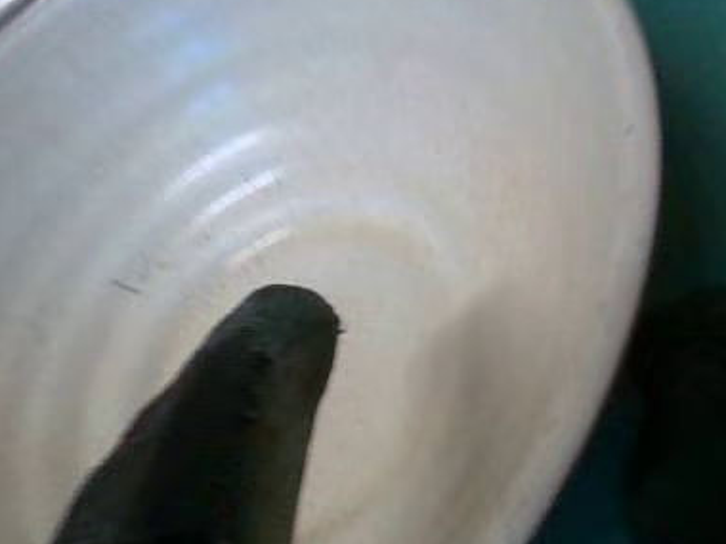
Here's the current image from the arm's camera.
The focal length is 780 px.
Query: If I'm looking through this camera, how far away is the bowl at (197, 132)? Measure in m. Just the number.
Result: 0.182
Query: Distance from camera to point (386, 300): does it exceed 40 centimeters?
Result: No.
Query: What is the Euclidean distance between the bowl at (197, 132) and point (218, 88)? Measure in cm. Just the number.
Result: 1.2
